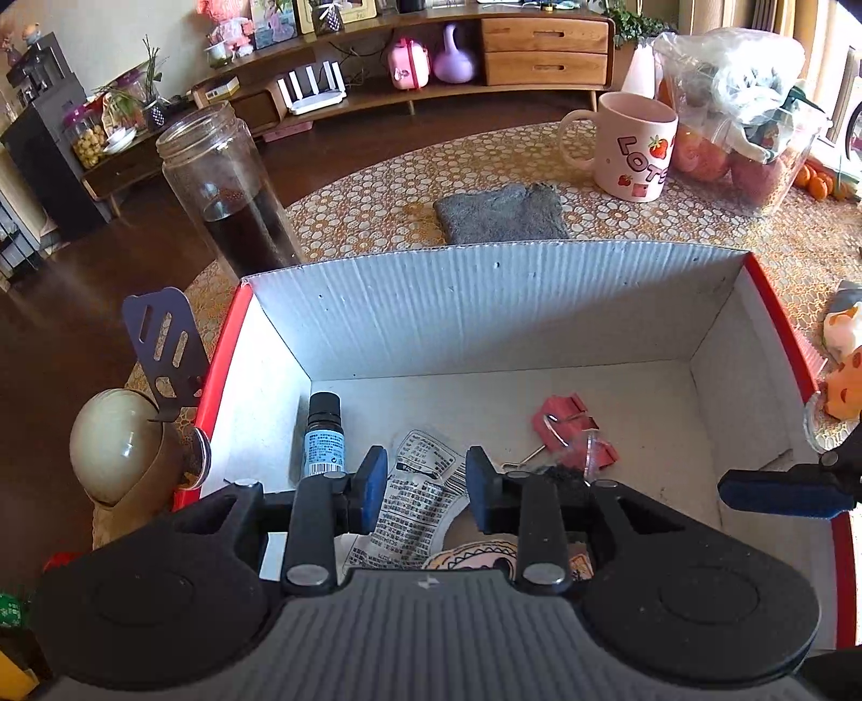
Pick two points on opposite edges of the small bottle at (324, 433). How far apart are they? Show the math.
Actual size ≈ 2.4 cm
Edges: (304, 435), (343, 433)
Apparent size = √((343 − 304)² + (435 − 433)²) = 39 px
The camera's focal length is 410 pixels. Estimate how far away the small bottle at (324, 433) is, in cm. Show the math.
Depth = focal length × actual size / apparent size = 410 × 2.4 / 39 = 25.2 cm
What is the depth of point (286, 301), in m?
0.209
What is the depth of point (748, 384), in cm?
16.7
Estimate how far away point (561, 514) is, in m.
0.077
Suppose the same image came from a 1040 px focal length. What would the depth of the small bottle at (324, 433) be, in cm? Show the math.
Depth = focal length × actual size / apparent size = 1040 × 2.4 / 39 = 64.0 cm
